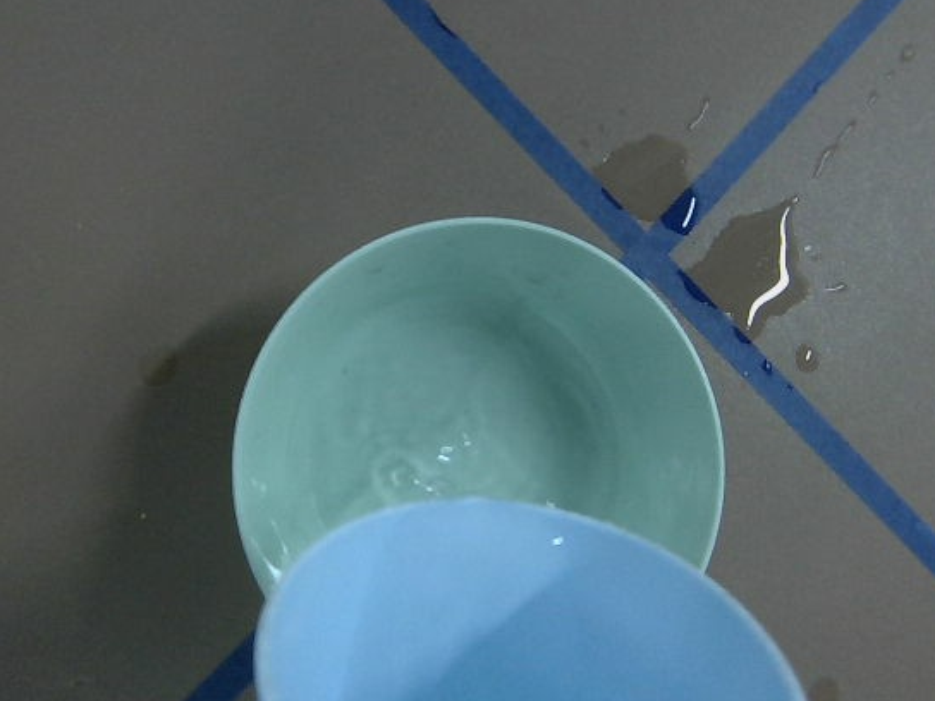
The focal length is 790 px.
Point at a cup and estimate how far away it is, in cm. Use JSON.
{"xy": [468, 641], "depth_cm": 14.9}
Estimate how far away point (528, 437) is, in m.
0.23
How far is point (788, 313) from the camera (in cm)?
25.3
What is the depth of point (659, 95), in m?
0.25
